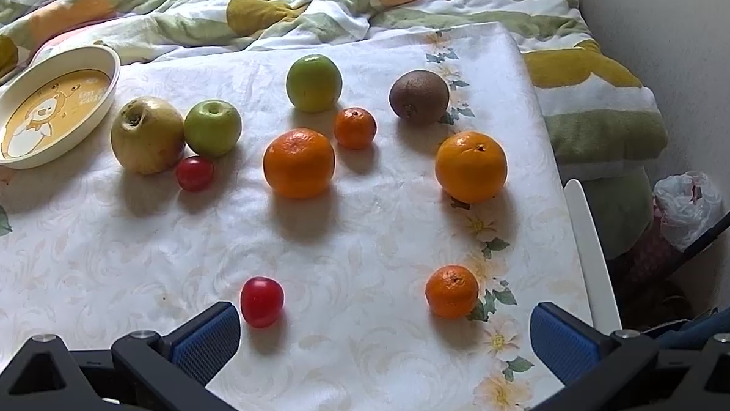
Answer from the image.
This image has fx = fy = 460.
(1) Is the brown kiwi too wide to fit in a gripper that opens to 0.034 m? Write 1 for yes and 0 for no.
Solution: 1
(2) Would a finger opening of 0.034 m be too small for the dimpled orange citrus fruit near x=472, y=166? Write 1 for yes and 0 for no.
Solution: 1
(3) Looking at the picture, is the dimpled orange citrus fruit near x=472, y=166 down or up from the brown kiwi? Just say which.
Solution: down
